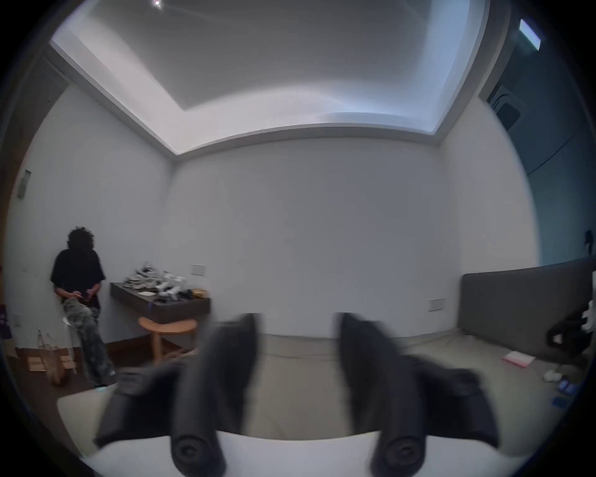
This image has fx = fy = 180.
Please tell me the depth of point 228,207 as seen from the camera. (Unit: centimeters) 164.0
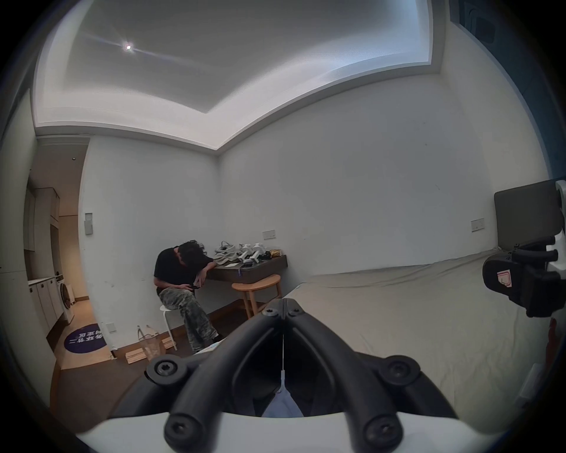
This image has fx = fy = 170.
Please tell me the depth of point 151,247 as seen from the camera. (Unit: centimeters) 144.0
